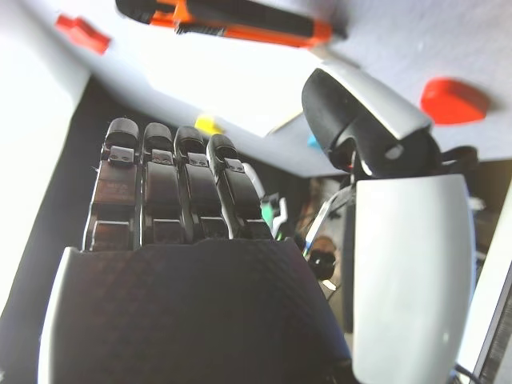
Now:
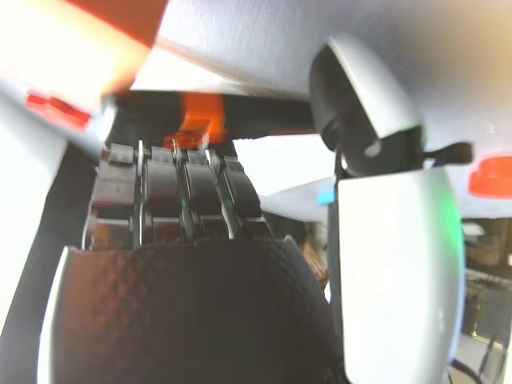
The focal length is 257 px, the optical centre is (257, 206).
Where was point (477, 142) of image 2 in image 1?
[423, 61]
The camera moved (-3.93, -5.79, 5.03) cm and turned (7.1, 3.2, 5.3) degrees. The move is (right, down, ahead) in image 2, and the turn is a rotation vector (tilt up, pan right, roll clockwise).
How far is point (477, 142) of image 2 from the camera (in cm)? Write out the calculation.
Same point in image 1: (423, 61)
Lens distortion: too large to triangulate
Depth by eye ≈ 16.7 cm
